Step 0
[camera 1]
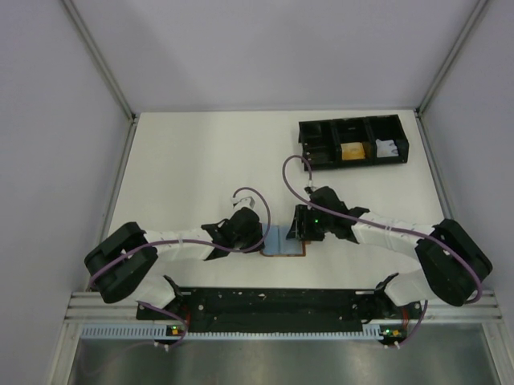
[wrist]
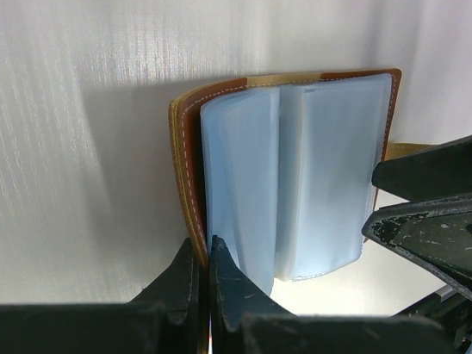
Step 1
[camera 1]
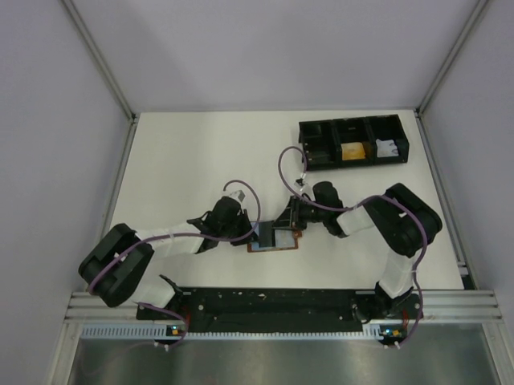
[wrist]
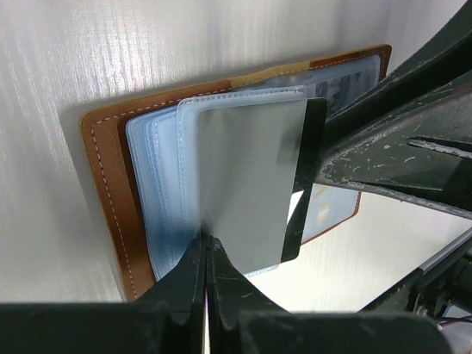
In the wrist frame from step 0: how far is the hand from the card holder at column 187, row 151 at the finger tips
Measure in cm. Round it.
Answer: 6 cm
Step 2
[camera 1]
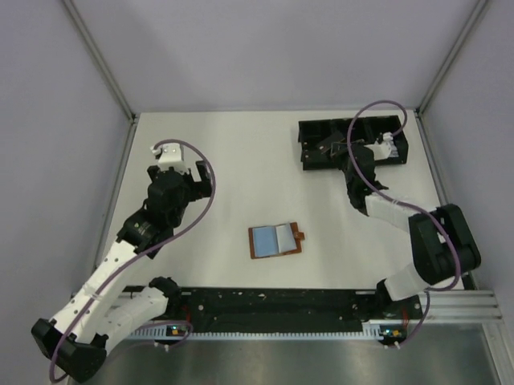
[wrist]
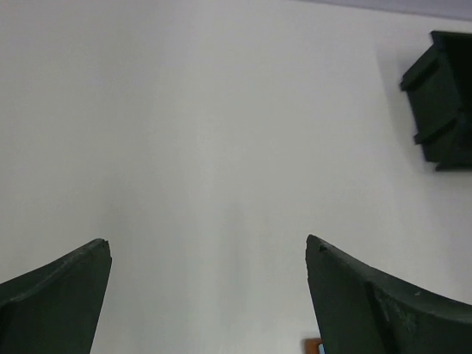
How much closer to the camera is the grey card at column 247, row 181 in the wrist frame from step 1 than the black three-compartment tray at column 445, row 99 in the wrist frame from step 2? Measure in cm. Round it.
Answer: 28 cm
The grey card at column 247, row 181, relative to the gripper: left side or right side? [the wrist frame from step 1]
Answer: right
